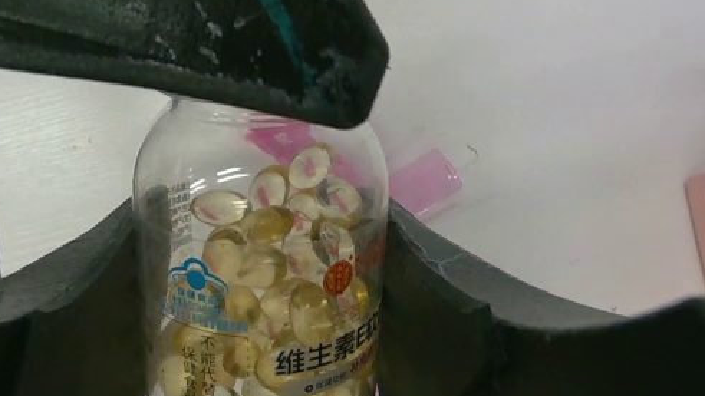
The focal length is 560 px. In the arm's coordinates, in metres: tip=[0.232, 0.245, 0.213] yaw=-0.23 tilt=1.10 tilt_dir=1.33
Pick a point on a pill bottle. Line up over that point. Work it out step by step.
Pill bottle: pixel (262, 210)
Where the gripper would land: (263, 195)
Gap right in the picture ≈ 0.000 m
Gap up in the picture ≈ -0.008 m
Picture right, in the arm's axes = (cos(yaw), sin(yaw)) = (cos(-0.23), sin(-0.23)) = (0.974, -0.228)
Picture up, in the arm's axes = (-sin(yaw), cos(yaw)) = (0.228, 0.974)
Move = gap right * picture right + gap up * picture up = 0.000 * (0.974, -0.228) + (-0.008) * (0.228, 0.974) = (-0.002, -0.008) m
Goal = tip + move = (0.232, 0.245) + (-0.002, -0.008) = (0.230, 0.237) m
Distance to move = sqrt((-0.002)^2 + (-0.008)^2) = 0.008 m
Already lined up (within 0.02 m)? 0.008 < 0.02, so yes
